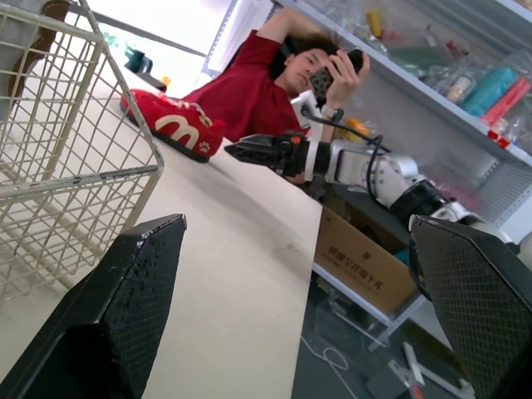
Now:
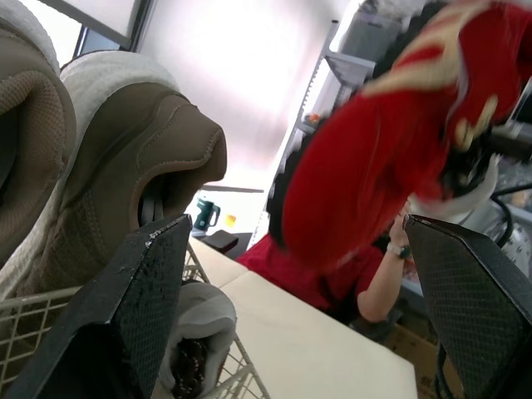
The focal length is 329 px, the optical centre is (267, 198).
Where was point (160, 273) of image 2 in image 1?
on the gripper
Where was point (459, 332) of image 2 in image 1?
on the gripper
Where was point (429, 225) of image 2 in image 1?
on the gripper
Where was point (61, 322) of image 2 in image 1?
on the gripper
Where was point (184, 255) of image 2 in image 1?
on the gripper
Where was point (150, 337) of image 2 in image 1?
on the gripper
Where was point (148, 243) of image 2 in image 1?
on the gripper
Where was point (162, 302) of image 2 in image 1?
on the gripper
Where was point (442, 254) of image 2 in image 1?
on the gripper
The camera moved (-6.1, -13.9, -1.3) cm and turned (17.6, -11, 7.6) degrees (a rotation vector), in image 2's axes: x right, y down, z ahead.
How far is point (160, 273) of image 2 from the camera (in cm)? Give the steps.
Same point in image 1: it moves with the camera, so can't triangulate
Estimated depth ≈ 7.6 cm
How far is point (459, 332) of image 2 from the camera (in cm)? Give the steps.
Same point in image 1: it moves with the camera, so can't triangulate
Estimated depth ≈ 7.3 cm
